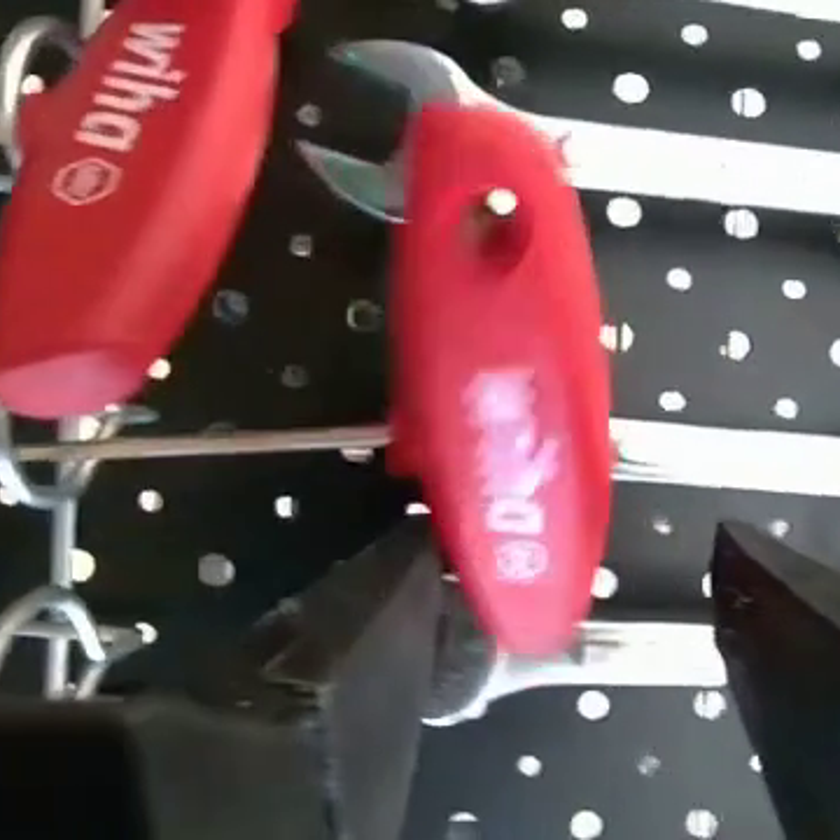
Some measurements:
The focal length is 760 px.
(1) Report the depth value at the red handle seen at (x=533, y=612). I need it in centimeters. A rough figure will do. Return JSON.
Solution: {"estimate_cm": 11}
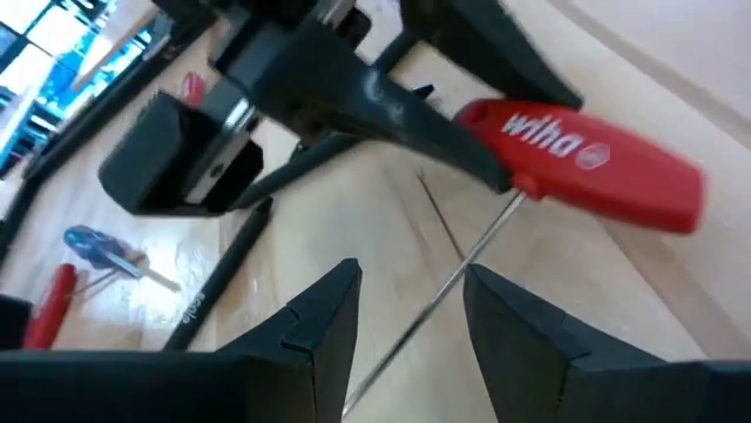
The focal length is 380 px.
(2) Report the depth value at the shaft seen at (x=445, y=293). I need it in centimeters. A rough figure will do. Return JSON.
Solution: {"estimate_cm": 14}
